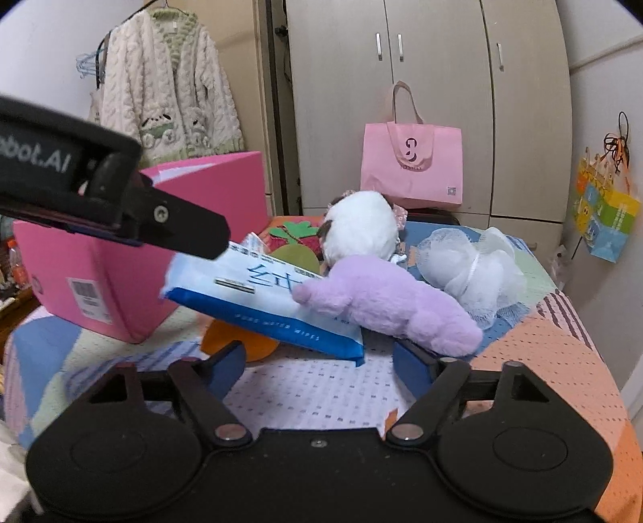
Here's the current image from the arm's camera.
Compare the depth of the open pink box located at (x=101, y=266) and the surface at (x=200, y=188); which is closer to the camera? The open pink box located at (x=101, y=266)
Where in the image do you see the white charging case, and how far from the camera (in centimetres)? Not in this picture
how far away is the surface at (x=95, y=370) from the camera in this shot Roughly 17.2 cm
Where in the image do you see the blue wipes pack, and how far from the camera (in centimetres)? (x=257, y=293), 16.1 cm
Q: distance between the surface at (x=166, y=262) and the surface at (x=562, y=296)? Roughly 37.4 cm
